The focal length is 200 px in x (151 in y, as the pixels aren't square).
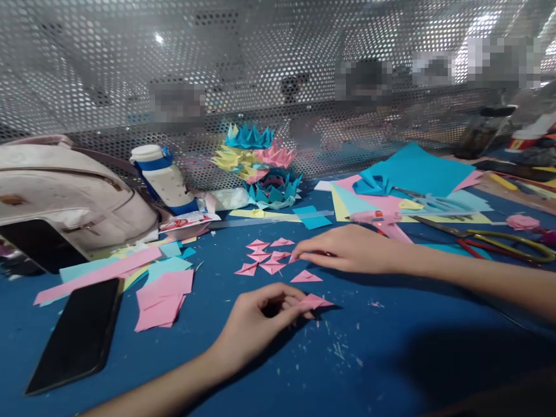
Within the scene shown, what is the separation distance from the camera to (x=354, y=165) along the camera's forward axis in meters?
0.69

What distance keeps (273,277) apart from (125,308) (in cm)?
23.8

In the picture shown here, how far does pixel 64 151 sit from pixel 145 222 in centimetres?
22.3

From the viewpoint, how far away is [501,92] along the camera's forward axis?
0.59 m

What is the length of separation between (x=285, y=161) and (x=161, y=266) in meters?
0.39

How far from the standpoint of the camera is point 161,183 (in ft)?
1.43

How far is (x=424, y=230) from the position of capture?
40.7 centimetres

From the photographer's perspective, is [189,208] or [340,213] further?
[189,208]

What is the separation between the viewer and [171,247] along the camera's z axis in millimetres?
388

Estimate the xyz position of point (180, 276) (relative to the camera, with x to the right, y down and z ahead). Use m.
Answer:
(-0.174, 0.159, 0.345)

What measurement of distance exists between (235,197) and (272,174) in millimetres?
127

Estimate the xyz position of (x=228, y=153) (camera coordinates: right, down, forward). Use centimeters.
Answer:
(-11.1, -16.4, 44.5)

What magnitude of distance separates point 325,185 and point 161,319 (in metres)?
0.53

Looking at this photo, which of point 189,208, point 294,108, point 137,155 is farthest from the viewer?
point 294,108

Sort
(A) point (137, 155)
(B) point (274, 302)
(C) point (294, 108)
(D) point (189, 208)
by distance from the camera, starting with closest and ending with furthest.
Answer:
1. (B) point (274, 302)
2. (A) point (137, 155)
3. (D) point (189, 208)
4. (C) point (294, 108)

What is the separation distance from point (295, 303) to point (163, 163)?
433mm

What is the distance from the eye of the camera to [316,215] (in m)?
0.47

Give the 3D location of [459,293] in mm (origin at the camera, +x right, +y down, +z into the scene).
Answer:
(260, 160, 293)

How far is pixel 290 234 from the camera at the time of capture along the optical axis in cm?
42.6

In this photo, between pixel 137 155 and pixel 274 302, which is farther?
pixel 137 155

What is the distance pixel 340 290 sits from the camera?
0.31 metres

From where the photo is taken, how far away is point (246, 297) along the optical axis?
9.20 inches

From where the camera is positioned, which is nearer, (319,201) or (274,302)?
(274,302)
